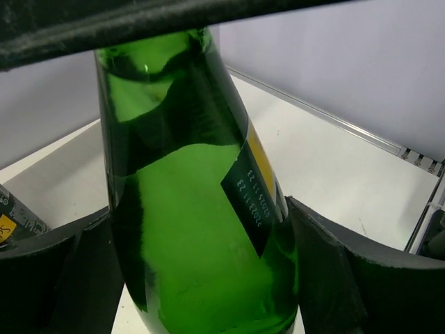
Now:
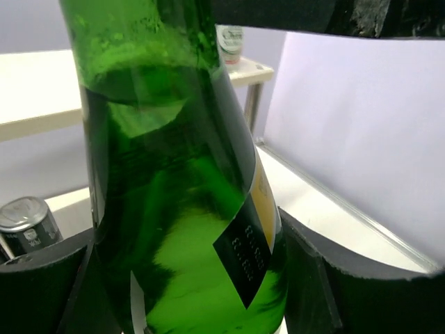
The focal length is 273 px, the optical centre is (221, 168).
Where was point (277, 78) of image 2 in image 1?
out of view
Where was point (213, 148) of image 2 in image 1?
moved
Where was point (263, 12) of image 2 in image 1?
moved
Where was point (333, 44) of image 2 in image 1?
out of view
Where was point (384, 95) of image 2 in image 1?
out of view
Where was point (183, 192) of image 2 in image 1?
moved
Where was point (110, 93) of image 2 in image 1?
moved
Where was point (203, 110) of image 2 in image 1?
moved
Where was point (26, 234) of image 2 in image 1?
out of view
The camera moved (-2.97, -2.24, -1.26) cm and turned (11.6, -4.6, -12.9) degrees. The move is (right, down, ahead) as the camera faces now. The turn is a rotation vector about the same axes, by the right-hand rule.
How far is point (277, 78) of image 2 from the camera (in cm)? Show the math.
Same point in image 1: out of view, so can't triangulate
Estimated depth ≈ 87.6 cm
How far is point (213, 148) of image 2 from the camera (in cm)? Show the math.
Same point in image 1: it moved, so can't triangulate
Estimated depth ≈ 7.1 cm
